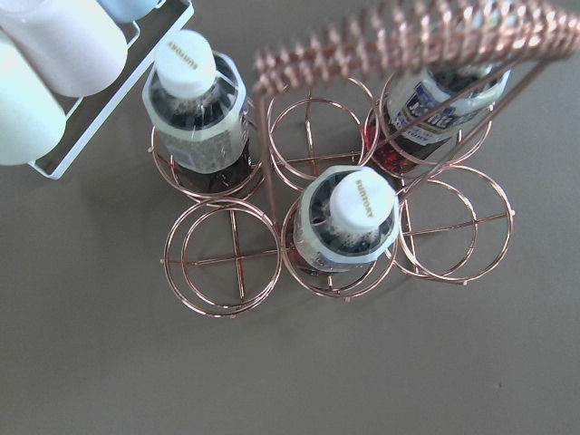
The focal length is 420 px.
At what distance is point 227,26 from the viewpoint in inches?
17.66

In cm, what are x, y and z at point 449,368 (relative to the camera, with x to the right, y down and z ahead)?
(15.7, 14.7, 41.6)

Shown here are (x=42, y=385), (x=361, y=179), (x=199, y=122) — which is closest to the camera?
(x=361, y=179)

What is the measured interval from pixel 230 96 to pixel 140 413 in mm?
322

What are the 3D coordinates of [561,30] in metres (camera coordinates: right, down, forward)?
(0.075, -0.053, 0.116)

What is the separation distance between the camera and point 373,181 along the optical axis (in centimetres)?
21.1

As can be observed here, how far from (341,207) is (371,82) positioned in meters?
0.281

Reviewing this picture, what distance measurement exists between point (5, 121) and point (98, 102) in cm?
14.7

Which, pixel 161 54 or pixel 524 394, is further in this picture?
pixel 524 394

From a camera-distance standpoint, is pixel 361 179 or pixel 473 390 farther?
pixel 473 390

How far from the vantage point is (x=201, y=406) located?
1.338ft

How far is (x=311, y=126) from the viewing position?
0.438 m

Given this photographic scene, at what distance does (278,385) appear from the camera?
0.411 meters

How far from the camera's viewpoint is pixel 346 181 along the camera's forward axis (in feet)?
0.690

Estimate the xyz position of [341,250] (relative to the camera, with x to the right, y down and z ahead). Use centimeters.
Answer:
(2.9, 1.7, 24.0)

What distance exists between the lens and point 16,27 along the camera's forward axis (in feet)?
0.908

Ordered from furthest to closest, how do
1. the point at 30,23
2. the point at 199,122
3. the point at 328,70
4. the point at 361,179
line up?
the point at 30,23 > the point at 199,122 > the point at 361,179 > the point at 328,70

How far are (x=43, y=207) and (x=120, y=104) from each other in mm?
131

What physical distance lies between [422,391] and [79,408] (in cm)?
33.4

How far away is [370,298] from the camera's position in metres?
0.422

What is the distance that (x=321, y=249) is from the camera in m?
0.244

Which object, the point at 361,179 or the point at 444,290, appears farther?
the point at 444,290

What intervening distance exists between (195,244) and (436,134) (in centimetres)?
24.9
